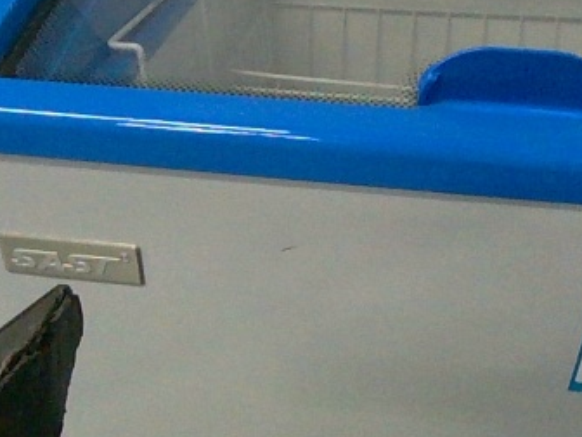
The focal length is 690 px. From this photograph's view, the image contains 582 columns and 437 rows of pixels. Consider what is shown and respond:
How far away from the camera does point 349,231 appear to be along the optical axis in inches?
11.61

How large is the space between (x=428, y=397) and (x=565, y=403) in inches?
2.55

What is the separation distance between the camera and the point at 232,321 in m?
0.334

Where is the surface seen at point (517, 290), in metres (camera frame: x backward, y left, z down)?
(-0.301, -0.098, 0.031)

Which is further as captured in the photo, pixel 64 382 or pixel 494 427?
pixel 494 427

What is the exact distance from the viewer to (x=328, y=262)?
0.306 meters

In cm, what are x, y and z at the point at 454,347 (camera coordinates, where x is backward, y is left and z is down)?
(-32.4, -7.6, 5.9)

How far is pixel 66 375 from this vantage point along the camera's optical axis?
0.321 feet

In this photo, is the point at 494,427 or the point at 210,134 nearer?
the point at 210,134

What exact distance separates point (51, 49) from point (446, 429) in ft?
0.906

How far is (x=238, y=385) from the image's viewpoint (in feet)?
1.177

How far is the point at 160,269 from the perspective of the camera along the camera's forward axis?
32.3 centimetres

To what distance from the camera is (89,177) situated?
0.301 meters

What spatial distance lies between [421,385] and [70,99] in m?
0.210

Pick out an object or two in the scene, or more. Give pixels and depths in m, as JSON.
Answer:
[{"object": "blue lid handle", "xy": [513, 80], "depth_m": 0.279}]

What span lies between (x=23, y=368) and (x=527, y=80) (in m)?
0.246

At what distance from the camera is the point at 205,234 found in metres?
0.307
